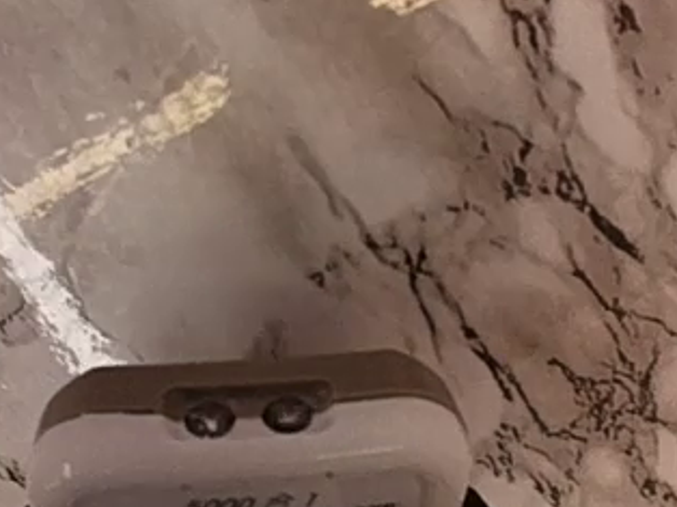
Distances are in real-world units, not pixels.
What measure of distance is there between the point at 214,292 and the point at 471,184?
0.04m

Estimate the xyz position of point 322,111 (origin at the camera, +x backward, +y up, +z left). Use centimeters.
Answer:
(-10.3, 2.0, 0.2)

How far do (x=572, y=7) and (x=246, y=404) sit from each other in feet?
0.23

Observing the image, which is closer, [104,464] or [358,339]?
[104,464]

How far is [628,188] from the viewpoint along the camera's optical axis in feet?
0.36

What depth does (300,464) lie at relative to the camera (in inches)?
2.95

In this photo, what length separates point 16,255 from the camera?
108mm

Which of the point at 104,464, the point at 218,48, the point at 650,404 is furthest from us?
the point at 650,404

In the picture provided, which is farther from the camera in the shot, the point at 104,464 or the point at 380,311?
the point at 380,311

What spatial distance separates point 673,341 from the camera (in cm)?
11.9

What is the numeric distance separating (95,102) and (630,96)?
0.08 meters

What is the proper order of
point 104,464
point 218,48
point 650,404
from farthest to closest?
point 650,404, point 218,48, point 104,464

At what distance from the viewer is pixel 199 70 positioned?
0.10 m

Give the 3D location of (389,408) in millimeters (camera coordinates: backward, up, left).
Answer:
(-78, -16, -6)

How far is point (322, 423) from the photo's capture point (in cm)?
7.6

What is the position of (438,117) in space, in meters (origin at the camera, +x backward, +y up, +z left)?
(-0.104, 0.019, -0.014)

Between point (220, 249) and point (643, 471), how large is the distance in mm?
88

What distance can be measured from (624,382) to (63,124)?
0.10m

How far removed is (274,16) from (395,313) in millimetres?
48

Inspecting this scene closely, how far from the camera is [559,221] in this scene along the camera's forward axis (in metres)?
0.11

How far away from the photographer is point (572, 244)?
112mm

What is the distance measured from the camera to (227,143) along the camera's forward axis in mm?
104

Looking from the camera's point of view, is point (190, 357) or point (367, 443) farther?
point (190, 357)
